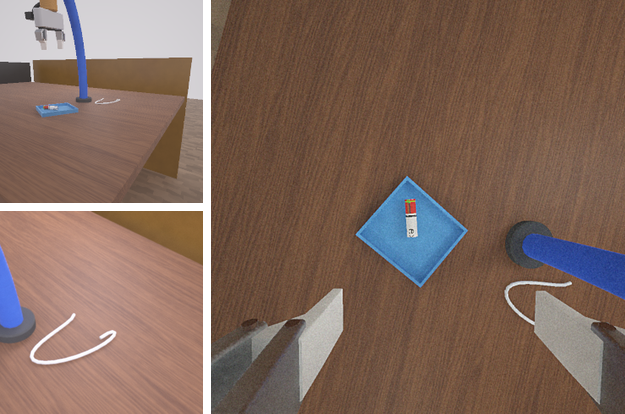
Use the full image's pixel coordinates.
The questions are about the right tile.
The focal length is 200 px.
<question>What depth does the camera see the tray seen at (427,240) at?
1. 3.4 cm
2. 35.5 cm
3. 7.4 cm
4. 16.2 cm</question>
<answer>2.</answer>
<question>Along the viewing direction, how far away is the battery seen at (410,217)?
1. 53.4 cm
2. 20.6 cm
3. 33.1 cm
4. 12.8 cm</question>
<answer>3.</answer>
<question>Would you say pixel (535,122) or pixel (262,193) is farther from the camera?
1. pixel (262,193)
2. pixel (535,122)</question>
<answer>2.</answer>
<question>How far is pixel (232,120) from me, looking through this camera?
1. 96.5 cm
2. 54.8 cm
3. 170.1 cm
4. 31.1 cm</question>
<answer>4.</answer>
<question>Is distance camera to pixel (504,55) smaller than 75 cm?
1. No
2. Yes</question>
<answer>2.</answer>
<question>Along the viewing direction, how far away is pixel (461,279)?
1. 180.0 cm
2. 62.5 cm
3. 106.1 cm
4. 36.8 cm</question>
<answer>4.</answer>
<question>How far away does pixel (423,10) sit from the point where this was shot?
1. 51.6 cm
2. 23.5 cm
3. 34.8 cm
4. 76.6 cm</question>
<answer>3.</answer>
